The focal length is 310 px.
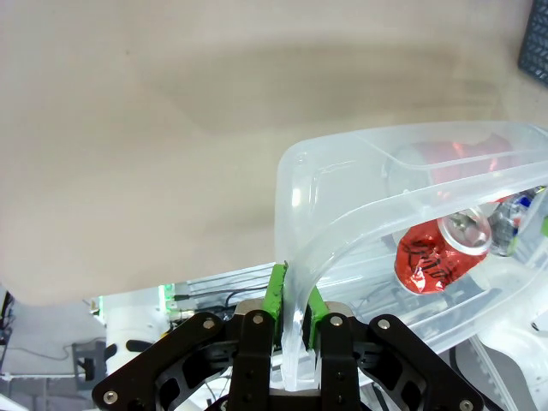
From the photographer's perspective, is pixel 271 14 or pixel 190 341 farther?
pixel 271 14

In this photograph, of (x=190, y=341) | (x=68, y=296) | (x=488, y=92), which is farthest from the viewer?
(x=68, y=296)

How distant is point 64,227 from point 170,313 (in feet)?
1.14

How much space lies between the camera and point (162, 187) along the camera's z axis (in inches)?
13.27

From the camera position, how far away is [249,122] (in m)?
0.31

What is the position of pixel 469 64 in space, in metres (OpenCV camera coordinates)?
(0.262, -0.195, 0.326)

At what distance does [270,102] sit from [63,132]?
0.22 metres

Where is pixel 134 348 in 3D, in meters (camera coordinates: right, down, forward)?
(-0.246, 0.244, 0.474)

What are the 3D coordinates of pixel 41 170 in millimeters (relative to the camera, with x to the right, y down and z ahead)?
(-257, -43, 274)

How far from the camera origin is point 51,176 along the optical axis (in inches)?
11.15

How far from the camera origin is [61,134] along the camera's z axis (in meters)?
0.26

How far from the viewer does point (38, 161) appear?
0.27 meters

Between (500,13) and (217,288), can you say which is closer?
(500,13)

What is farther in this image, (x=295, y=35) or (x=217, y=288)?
(x=217, y=288)

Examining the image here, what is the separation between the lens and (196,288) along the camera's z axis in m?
0.69

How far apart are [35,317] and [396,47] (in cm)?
247.5

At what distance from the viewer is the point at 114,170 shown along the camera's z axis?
305 mm

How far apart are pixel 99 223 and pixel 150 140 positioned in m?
0.13

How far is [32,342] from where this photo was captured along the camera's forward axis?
1819 mm

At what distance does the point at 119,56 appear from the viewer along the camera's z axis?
232 mm

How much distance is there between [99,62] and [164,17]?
7.2 cm

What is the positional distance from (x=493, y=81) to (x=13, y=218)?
69.3 cm

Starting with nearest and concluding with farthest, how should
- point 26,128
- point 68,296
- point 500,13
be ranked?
point 26,128, point 500,13, point 68,296
